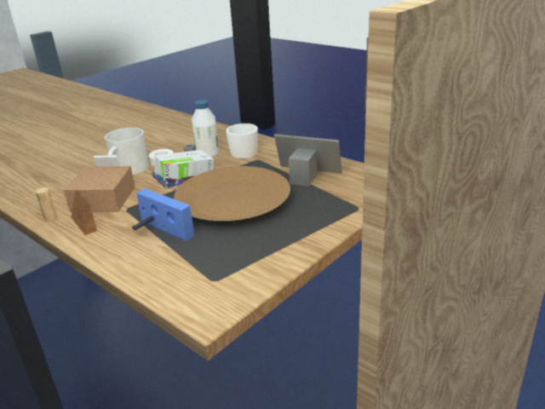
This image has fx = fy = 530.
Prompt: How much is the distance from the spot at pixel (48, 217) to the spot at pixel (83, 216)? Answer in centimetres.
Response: 9

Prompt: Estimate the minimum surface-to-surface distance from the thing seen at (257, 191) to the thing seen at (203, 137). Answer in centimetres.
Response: 13

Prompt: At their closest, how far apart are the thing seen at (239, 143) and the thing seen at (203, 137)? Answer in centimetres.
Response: 3

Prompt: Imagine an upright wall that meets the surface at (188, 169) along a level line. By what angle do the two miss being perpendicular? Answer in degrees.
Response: 90

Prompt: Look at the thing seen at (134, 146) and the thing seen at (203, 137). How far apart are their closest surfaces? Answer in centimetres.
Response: 12

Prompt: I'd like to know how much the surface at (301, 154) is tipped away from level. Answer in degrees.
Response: 0

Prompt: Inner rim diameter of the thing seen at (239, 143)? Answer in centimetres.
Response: 7

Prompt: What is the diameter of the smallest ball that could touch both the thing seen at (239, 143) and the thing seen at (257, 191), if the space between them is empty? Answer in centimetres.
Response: 9

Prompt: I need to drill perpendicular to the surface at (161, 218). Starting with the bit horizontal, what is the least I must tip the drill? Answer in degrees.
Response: 1

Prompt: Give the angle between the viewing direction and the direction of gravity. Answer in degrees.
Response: 61

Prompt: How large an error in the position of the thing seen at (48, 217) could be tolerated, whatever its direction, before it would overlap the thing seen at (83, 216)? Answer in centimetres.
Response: 3

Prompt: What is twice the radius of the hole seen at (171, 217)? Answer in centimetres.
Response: 2

